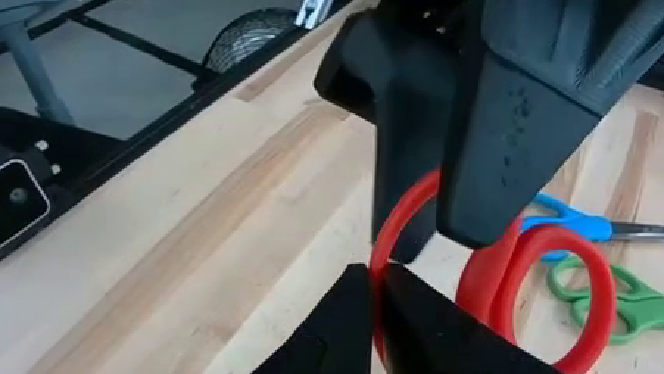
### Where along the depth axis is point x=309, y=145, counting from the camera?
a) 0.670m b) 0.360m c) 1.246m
b

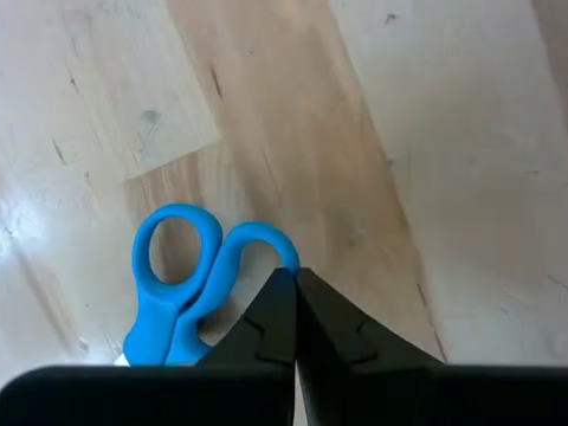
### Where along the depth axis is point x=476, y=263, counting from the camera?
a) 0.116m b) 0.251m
a

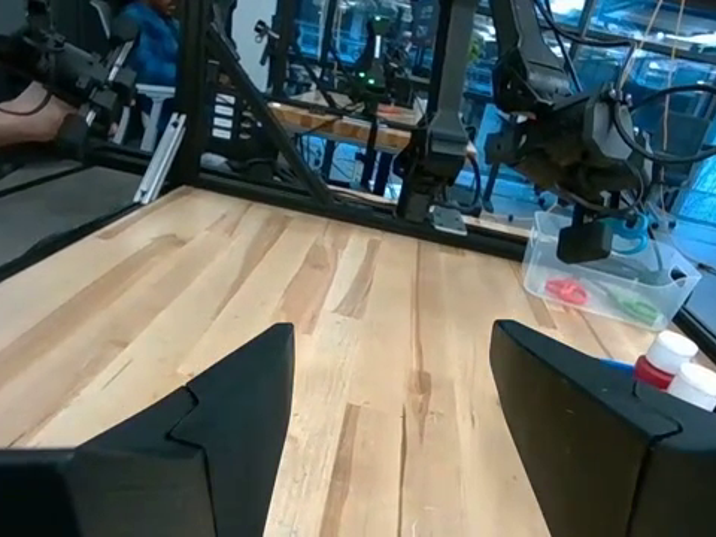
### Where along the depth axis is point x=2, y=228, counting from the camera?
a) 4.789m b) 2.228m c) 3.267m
b

